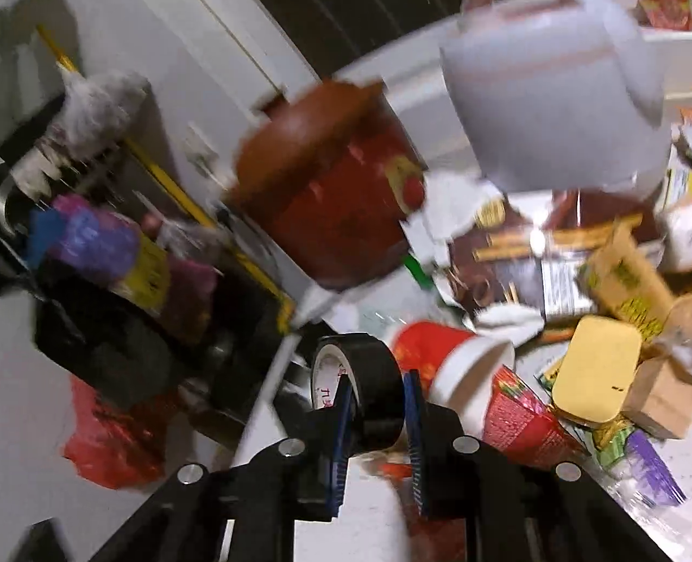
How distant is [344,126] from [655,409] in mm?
316

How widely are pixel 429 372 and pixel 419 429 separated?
121 millimetres

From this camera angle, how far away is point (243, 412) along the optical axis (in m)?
0.717

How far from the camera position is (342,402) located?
101 mm

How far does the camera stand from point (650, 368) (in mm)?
115

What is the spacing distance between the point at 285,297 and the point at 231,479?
0.789m

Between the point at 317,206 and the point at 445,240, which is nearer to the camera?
the point at 445,240

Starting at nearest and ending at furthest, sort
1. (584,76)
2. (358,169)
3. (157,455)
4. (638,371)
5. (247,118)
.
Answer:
1. (638,371)
2. (584,76)
3. (358,169)
4. (247,118)
5. (157,455)

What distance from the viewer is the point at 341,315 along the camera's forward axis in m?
0.381

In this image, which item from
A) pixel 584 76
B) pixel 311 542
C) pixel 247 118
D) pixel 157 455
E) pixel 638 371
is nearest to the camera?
pixel 638 371

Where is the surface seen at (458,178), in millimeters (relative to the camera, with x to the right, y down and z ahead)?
(85, -80, 239)

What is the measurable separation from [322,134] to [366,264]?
0.152 metres

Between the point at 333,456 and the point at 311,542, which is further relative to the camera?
the point at 311,542

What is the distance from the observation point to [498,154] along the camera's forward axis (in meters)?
0.242

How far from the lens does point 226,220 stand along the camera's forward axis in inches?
26.29

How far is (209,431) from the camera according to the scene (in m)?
0.975

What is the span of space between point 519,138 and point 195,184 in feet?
2.203

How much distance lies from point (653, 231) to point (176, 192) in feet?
2.562

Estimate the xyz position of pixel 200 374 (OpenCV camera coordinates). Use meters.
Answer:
(-0.359, 0.221, 0.736)

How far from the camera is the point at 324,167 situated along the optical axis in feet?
0.988

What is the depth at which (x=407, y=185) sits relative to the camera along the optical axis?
12.88 inches

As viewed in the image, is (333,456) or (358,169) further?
(358,169)

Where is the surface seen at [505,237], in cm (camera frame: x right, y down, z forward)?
(11.2, -3.3, 21.5)
